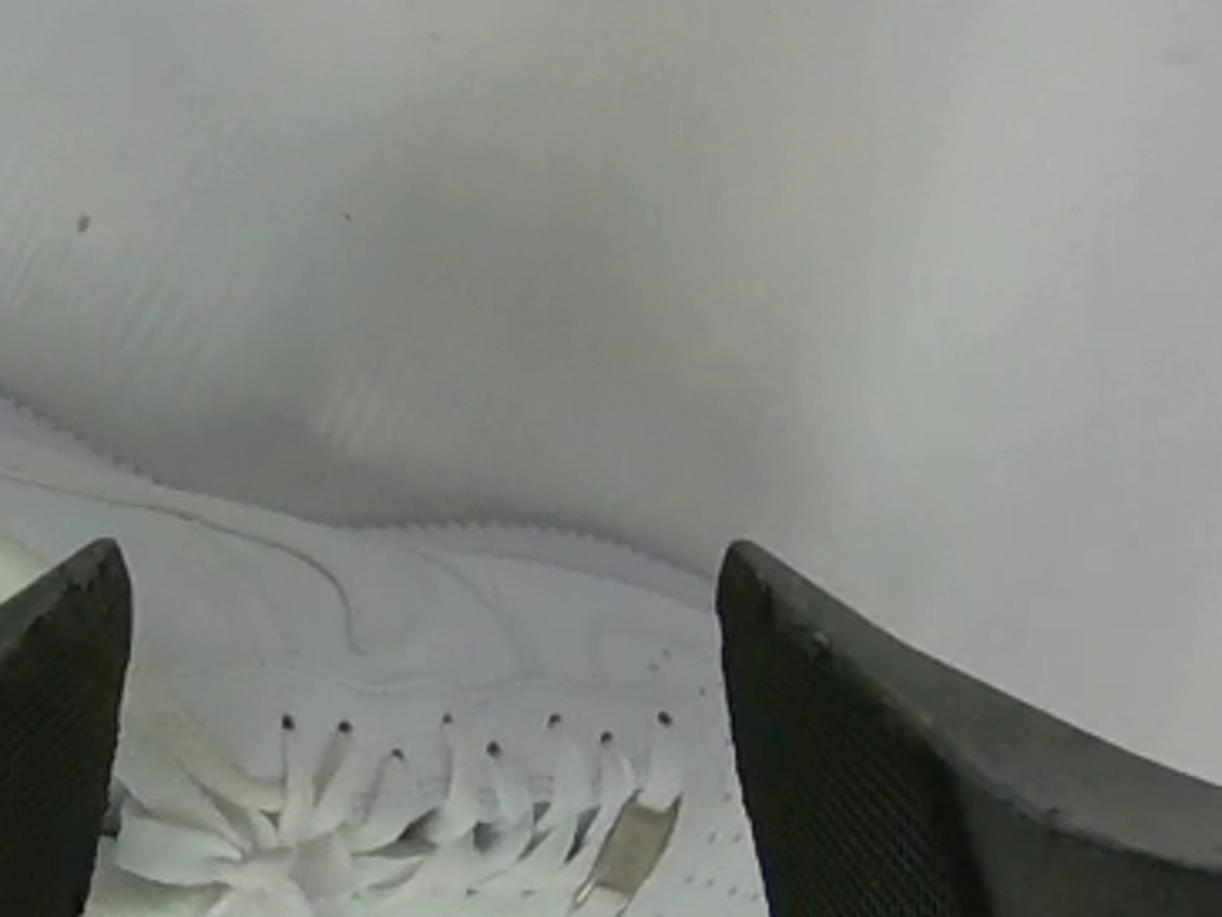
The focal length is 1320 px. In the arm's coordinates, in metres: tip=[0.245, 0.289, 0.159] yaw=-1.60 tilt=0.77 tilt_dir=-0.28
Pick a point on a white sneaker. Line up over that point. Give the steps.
White sneaker: at (451, 737)
Where the gripper would land: (264, 402)
Error right in the image ≈ 0.024 m
Error up in the image ≈ -0.052 m
Image right, in the arm's axes = (cos(yaw), sin(yaw)) = (cos(-1.60), sin(-1.60)) = (-0.029, -1.000)
Image up, in the arm's axes = (-sin(yaw), cos(yaw)) = (1.000, -0.029)
Move = error right × image right + error up × image up = 0.024 × (-0.029, -1.000) + (-0.052) × (1.000, -0.029) = (-0.053, -0.022) m
Target = tip + move = (0.245, 0.289) + (-0.053, -0.022) = (0.192, 0.267) m
Length of the move = √((-0.053)² + (-0.022)²) = 0.057 m
Lined up before the move (within 0.02 m)? 0.057 ≥ 0.02, so no
